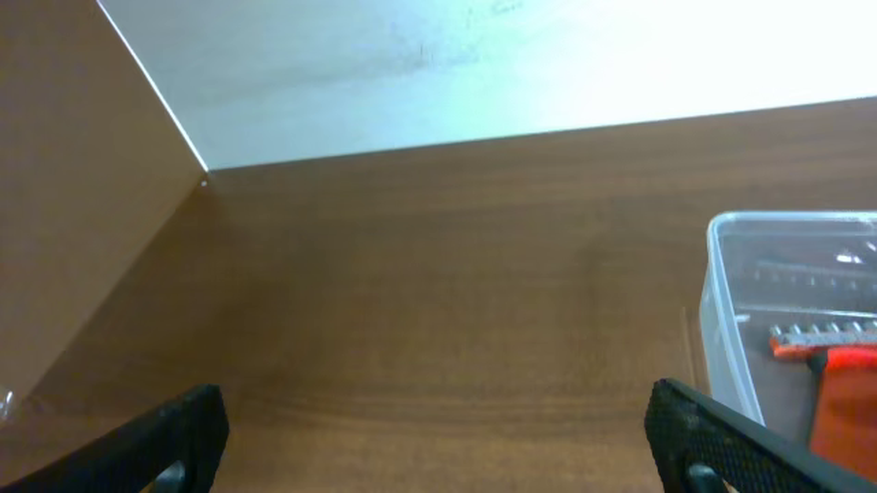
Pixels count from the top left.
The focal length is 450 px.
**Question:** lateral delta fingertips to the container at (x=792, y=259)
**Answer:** right 263 mm

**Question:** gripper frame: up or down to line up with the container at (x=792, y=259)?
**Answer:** down

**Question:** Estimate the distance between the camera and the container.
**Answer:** 327 mm

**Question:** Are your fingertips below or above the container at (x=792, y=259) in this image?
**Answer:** below

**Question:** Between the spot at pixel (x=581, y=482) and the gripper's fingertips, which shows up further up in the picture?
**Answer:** the gripper's fingertips

